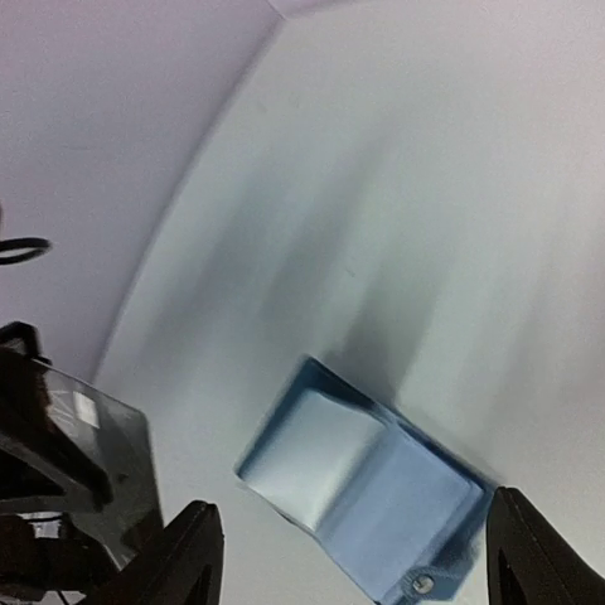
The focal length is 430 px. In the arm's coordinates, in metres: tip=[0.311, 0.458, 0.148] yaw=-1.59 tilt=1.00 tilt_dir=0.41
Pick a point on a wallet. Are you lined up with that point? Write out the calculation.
Wallet: pixel (362, 484)
Spot straight below the gripper: (497, 491)
Gap right in the image ~ -0.078 m
Gap up in the image ~ 0.009 m
Image right, in the arm's axes = (cos(yaw), sin(yaw)) = (cos(-1.59), sin(-1.59)) = (-0.019, -1.000)
Image up, in the arm's axes = (-sin(yaw), cos(yaw)) = (1.000, -0.019)
Move = gap right * image right + gap up * image up = -0.078 * (-0.019, -1.000) + 0.009 * (1.000, -0.019) = (0.010, 0.078) m
Goal = tip + move = (0.311, 0.458) + (0.010, 0.078) = (0.321, 0.536) m
Length of the move = sqrt(0.010**2 + 0.078**2) = 0.079 m
Lined up (within 0.02 m)? 0.079 >= 0.02, so no
